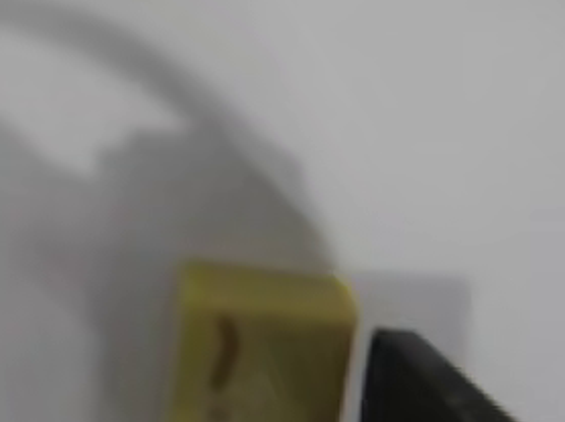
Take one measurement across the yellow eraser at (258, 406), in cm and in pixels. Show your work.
Actual size ≈ 2.0 cm
Endpoints: (171, 396), (339, 416)
Size in the image = √((339 − 171)² + (416 − 396)²) = 169 px
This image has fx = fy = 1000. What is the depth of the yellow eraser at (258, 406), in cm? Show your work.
Depth = focal length × actual size ÷ size in the image = 1000 × 2.0 ÷ 169 = 11.8 cm
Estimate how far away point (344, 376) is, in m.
0.118
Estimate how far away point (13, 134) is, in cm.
12.4
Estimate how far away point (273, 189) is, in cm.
12.4
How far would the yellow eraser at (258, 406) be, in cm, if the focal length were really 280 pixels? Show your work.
Depth = focal length × actual size ÷ size in the image = 280 × 2.0 ÷ 169 = 3.3 cm
